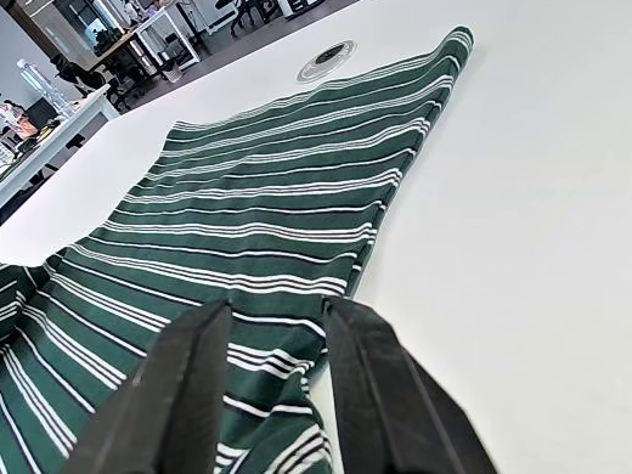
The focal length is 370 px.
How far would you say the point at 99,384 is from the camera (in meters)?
0.20

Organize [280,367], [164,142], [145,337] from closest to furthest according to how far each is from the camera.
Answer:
[280,367], [145,337], [164,142]

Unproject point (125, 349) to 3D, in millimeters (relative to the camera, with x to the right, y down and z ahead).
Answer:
(-116, 69, 215)

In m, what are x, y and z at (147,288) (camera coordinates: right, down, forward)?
(-0.118, 0.036, 0.250)

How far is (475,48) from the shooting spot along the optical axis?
26.6cm

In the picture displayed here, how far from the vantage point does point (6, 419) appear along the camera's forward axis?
8.70 inches

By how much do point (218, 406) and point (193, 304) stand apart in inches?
5.83

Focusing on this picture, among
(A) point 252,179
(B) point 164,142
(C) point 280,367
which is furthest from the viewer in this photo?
(B) point 164,142

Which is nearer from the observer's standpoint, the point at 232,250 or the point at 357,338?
the point at 357,338

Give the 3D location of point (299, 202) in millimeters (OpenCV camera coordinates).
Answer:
(-11, -21, 234)

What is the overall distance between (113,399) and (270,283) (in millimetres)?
131

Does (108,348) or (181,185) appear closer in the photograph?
(108,348)

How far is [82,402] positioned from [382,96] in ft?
0.90

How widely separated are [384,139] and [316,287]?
0.366 ft

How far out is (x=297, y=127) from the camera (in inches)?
12.28

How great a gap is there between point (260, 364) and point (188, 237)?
15.0 centimetres

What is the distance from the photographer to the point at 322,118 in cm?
29.8

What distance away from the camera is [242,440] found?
13.5 cm

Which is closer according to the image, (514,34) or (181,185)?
(514,34)

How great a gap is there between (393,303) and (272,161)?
0.17m

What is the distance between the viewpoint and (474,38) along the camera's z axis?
0.28 meters

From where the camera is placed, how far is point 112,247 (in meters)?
0.33

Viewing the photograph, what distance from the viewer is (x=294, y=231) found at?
214 mm
